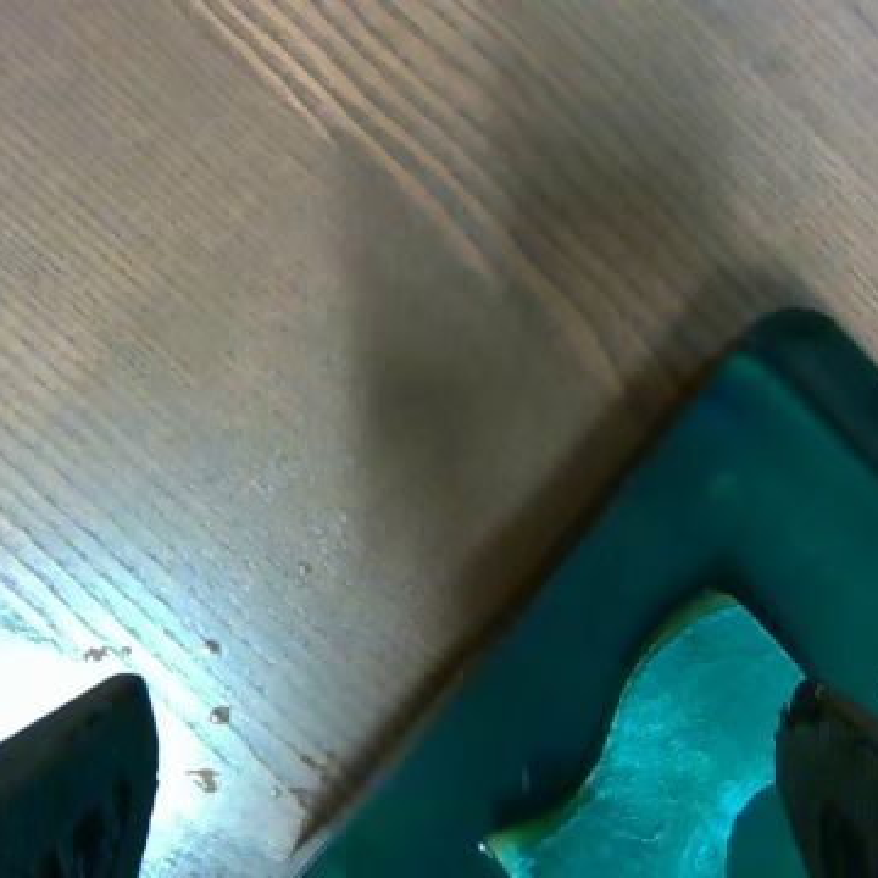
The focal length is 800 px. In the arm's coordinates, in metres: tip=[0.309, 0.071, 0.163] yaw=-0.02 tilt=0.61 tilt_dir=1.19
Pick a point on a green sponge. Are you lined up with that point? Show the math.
Green sponge: at (645, 825)
Spot straight below the gripper: (340, 596)
Gap right in the image ≈ 0.094 m
Gap up in the image ≈ -0.070 m
Image right, in the arm's axes = (cos(yaw), sin(yaw)) = (cos(-0.02), sin(-0.02)) = (1.000, -0.020)
Image up, in the arm's axes = (-sin(yaw), cos(yaw)) = (0.020, 1.000)
Move = gap right * image right + gap up * image up = 0.094 * (1.000, -0.020) + (-0.070) * (0.020, 1.000) = (0.093, -0.072) m
Target = tip + move = (0.309, 0.071) + (0.093, -0.072) = (0.402, -0.001) m
Distance to move = sqrt(0.093^2 + (-0.072)^2) = 0.118 m
Lined up (within 0.02 m)? 0.118 >= 0.02, so no
